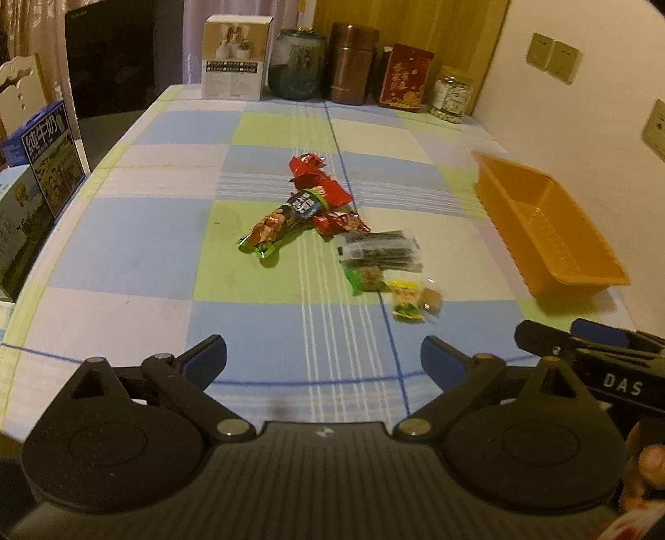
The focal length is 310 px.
**Question:** Measured from the camera, is the long green-edged packet @ (283, 224) farther than the brown canister @ (351, 62)?
**Answer:** No

**Question:** How far is it from the spot at (294, 334) over to the brown canister @ (351, 62), in cm? Answer in a sentence.
**Answer:** It's about 60.5 cm.

**Question:** How far is the long green-edged packet @ (283, 224) from the white box @ (235, 58), in cm? Answer in a sentence.
**Answer:** I get 45.0 cm.

**Question:** Looking at this photo, is the white box @ (235, 58) farther from the camera than the red box @ (405, 79)?
**Answer:** No

**Question:** What's the length of the vector from the red box @ (405, 79) to the spot at (348, 51), in cm? Tell me briefly.
**Answer:** Estimated: 15.3 cm.

**Question:** Please report the distance between the lens and the dark jar @ (297, 62). I need it in cm. Answer in a sentence.
**Answer:** I'd estimate 56.4 cm.

**Question:** Camera-to-dark screen @ (112, 62) range, in cm? Answer in a sentence.
**Answer:** I'd estimate 58.4 cm.

